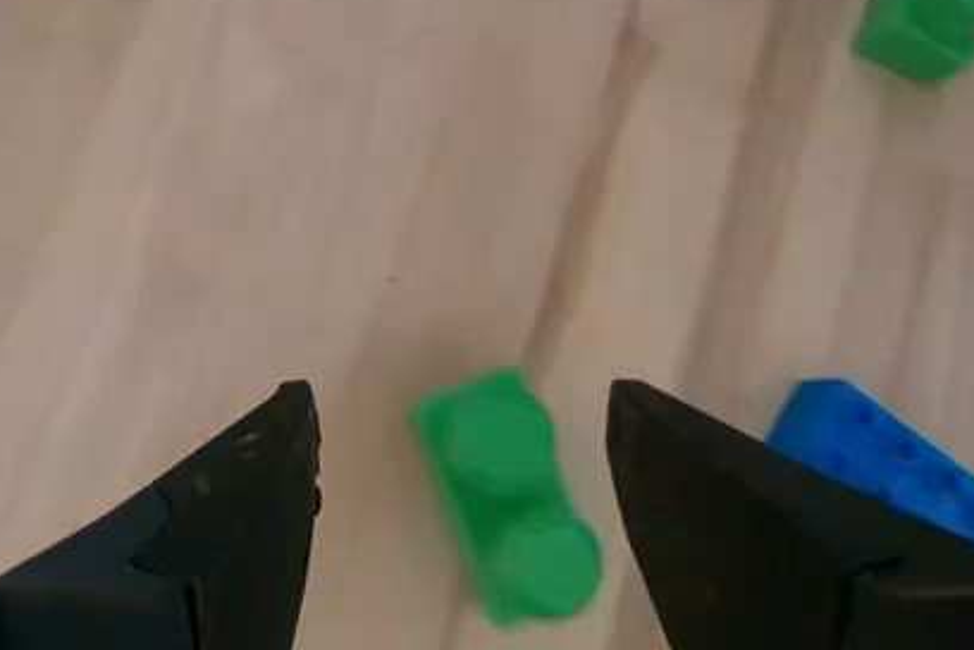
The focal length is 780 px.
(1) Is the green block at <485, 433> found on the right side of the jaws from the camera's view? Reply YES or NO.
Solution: YES
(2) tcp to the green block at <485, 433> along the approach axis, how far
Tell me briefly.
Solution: 7.0 cm along the approach axis.
